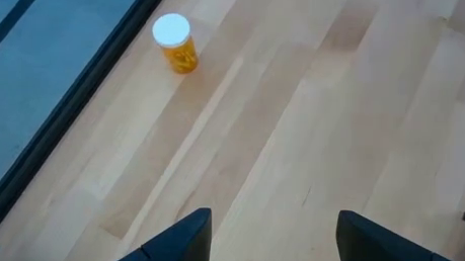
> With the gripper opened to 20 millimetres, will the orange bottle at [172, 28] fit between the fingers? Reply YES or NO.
NO
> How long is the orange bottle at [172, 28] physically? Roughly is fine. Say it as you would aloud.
Seventy-five millimetres
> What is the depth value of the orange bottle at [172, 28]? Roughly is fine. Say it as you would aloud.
Three hundred ninety-two millimetres
